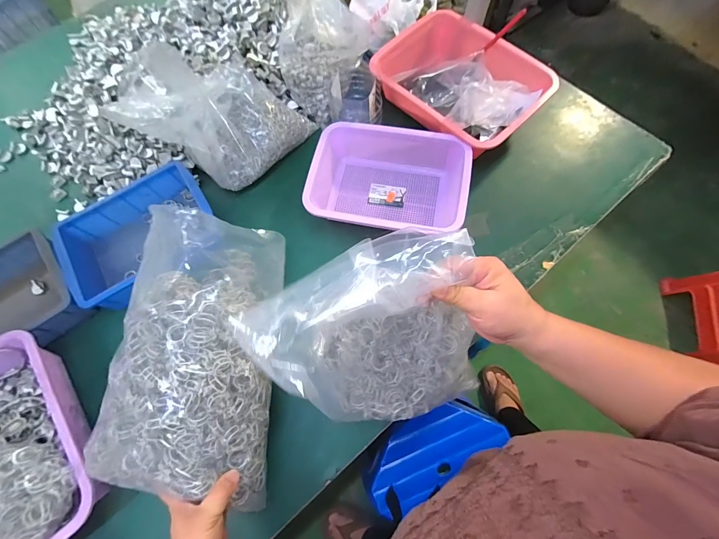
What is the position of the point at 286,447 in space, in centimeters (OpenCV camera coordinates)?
(-10.9, 26.5, 46.9)

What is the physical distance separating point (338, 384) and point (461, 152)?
0.422 meters

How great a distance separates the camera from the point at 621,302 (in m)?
1.244

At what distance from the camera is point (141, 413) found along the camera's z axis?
0.358 metres

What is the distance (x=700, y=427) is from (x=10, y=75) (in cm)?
139.9

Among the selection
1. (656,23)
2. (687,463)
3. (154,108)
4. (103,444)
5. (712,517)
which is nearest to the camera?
(712,517)

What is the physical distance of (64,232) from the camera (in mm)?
538

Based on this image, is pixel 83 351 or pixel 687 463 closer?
pixel 687 463

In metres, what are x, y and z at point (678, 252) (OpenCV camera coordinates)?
(1.363, -0.074, 1.343)

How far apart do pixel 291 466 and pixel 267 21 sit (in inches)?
32.89

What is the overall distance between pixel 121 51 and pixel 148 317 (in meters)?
0.642

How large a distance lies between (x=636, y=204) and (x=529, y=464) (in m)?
1.554

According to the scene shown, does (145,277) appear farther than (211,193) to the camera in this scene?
No

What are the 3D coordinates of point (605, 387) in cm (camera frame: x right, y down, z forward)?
(21.3, 10.2, 27.3)

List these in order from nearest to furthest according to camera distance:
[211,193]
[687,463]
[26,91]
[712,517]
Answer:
[712,517]
[687,463]
[211,193]
[26,91]

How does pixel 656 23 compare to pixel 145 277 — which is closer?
pixel 145 277

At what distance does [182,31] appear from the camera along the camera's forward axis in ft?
2.215

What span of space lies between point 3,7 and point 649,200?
3094mm

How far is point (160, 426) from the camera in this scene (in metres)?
0.354

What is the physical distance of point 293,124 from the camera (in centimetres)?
59.8

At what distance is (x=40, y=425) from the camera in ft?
1.518

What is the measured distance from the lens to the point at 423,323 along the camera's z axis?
0.377m

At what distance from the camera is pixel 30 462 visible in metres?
0.390
